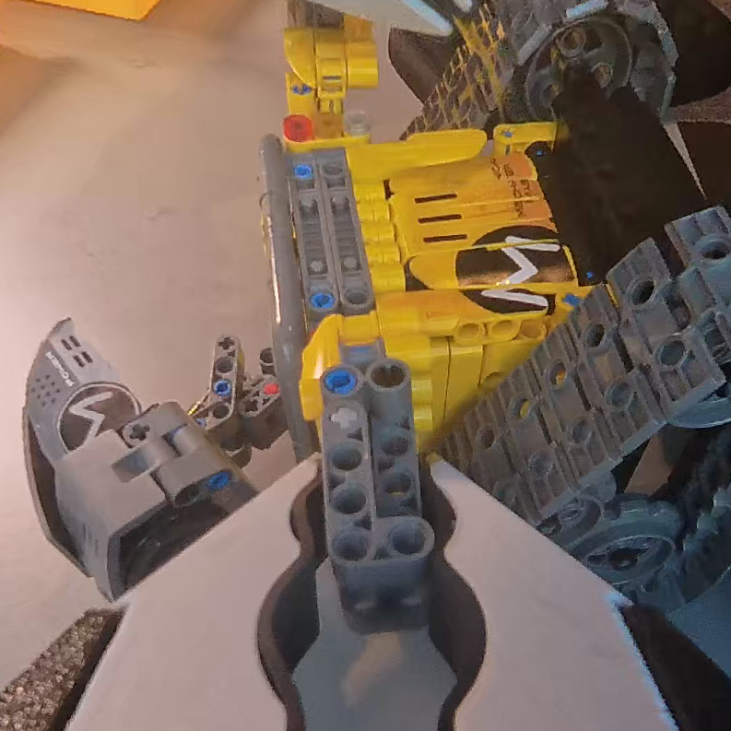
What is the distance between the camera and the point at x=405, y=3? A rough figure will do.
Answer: 19cm
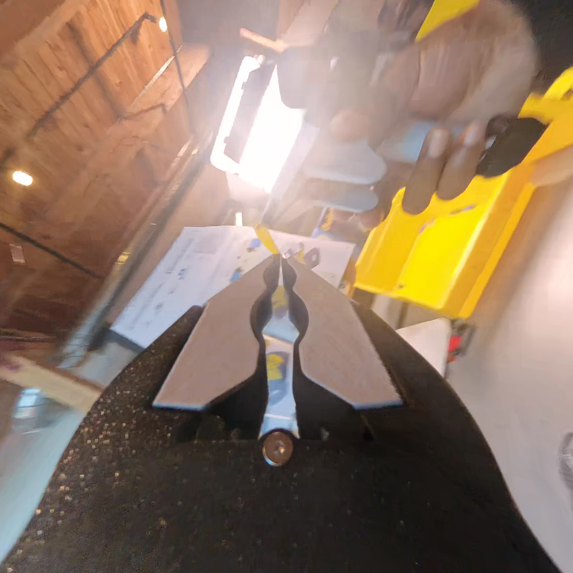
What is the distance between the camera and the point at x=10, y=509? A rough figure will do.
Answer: 295cm
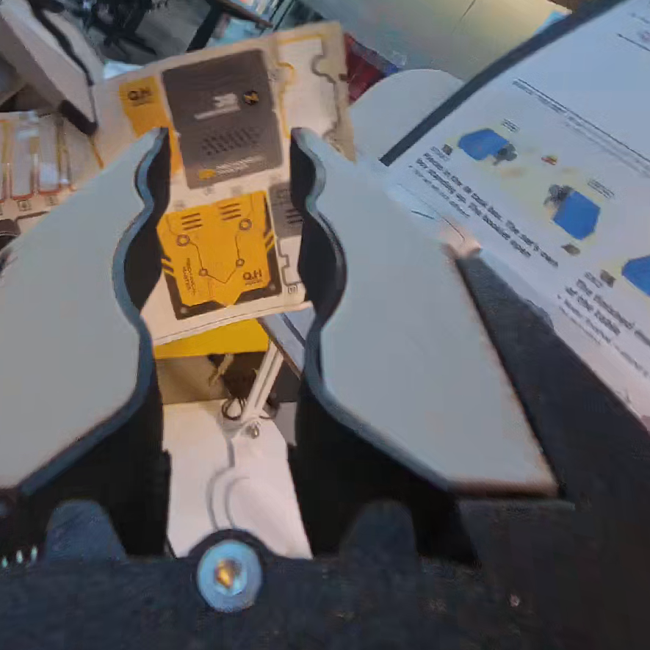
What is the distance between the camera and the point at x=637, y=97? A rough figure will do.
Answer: 41cm
